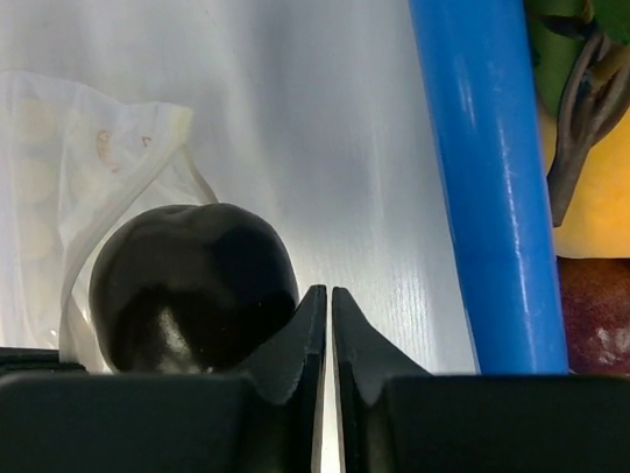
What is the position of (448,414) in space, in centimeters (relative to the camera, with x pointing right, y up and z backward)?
(1.1, -1.4, -3.5)

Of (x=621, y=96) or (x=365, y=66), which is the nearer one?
(x=621, y=96)

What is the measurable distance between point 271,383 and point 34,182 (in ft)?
0.674

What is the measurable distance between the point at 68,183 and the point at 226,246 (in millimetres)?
135

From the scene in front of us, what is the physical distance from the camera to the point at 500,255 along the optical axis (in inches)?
3.25

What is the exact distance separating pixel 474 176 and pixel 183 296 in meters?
0.082

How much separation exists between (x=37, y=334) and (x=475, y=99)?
10.21 inches

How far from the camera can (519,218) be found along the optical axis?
80 millimetres

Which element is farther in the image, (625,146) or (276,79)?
(276,79)

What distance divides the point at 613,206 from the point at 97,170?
0.211 metres

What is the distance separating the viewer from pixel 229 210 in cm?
14.2

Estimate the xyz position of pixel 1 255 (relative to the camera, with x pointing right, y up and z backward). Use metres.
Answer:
(-0.161, -0.010, -0.239)

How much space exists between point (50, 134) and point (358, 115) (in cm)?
14.5

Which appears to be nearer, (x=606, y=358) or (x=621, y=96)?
(x=621, y=96)

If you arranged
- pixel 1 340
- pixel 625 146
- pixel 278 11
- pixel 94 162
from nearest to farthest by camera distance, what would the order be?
pixel 625 146 < pixel 278 11 < pixel 94 162 < pixel 1 340

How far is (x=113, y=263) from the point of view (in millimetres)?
132

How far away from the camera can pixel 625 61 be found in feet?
0.300

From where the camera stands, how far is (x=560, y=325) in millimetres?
88

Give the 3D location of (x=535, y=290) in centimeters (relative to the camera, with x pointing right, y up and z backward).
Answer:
(4.1, -1.0, -8.3)

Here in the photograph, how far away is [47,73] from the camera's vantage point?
21.1cm

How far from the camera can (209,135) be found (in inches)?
8.27

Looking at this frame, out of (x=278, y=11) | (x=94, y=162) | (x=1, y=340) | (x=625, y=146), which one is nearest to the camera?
(x=625, y=146)

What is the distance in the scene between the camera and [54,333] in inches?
9.75
